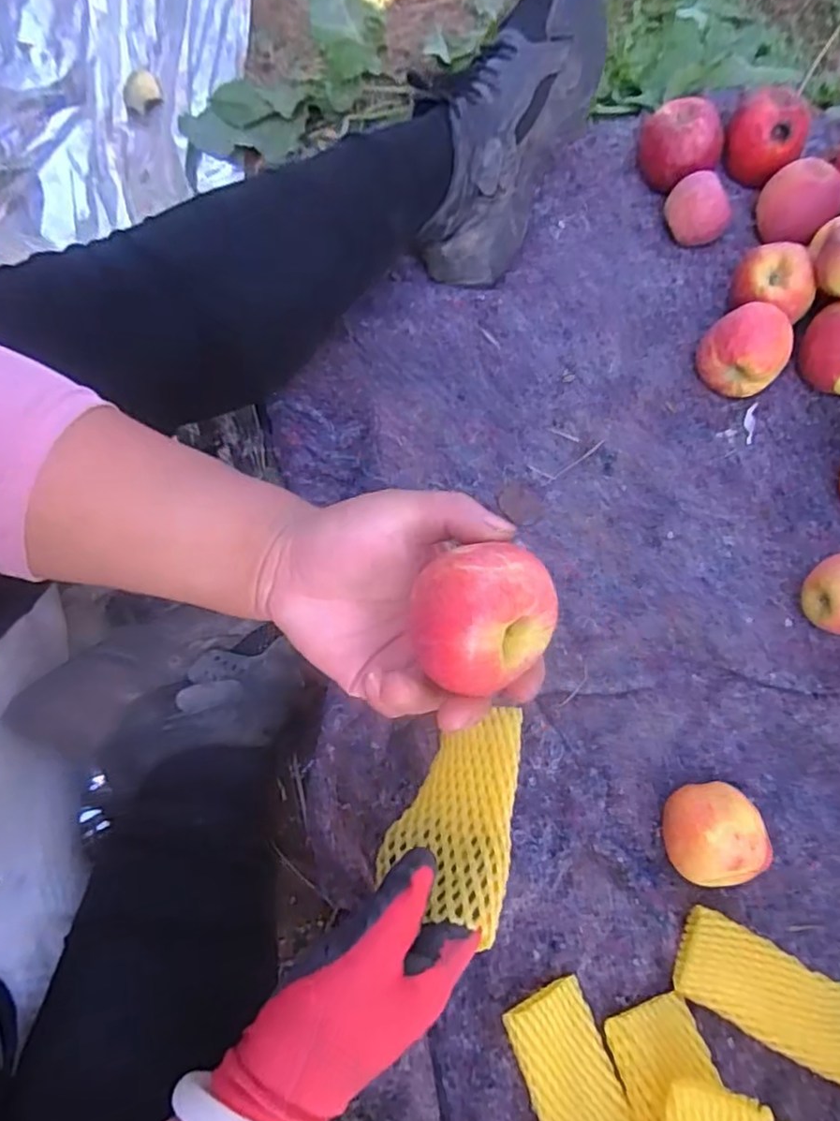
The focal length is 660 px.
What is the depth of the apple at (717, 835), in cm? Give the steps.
Opposite edges: (661, 836), (769, 837)
True size ≈ 7.7 cm
Apparent size = √((769 - 661)² + (837 - 836)²) = 108 px
Depth = focal length · true size / apparent size = 660 · 7.7 / 108 = 47.1 cm
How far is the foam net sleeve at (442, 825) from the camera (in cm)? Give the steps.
Opposite edges: (517, 708), (479, 951)
True size ≈ 15.6 cm
Apparent size = √((517 - 479)² + (951 - 708)²) = 246 px
Depth = focal length · true size / apparent size = 660 · 15.6 / 246 = 41.9 cm
